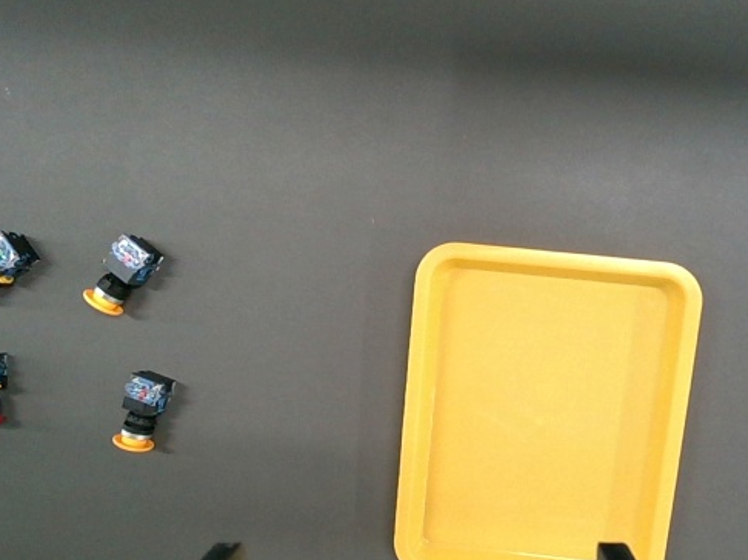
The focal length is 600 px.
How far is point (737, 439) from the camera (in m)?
0.585
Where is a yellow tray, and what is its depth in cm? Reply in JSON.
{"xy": [553, 360], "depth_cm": 58.8}
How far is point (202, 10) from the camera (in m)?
0.580
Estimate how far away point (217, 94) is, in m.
0.588
